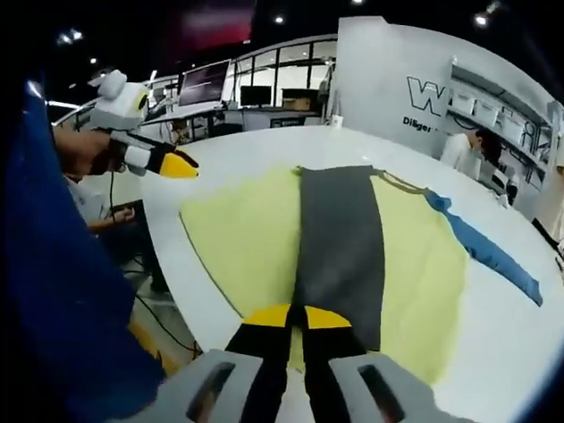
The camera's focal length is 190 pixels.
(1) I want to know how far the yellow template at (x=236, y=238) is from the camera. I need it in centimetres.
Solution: Roughly 22.2 centimetres.
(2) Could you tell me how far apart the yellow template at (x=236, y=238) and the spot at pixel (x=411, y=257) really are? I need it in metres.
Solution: It comes to 0.222 metres.
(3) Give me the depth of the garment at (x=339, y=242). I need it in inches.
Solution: About 8.4 inches.
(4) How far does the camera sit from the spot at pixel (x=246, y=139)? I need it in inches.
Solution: 26.5 inches.
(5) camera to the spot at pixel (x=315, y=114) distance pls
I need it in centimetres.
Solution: 247.1 centimetres, roughly.
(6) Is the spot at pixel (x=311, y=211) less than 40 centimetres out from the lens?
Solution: Yes.
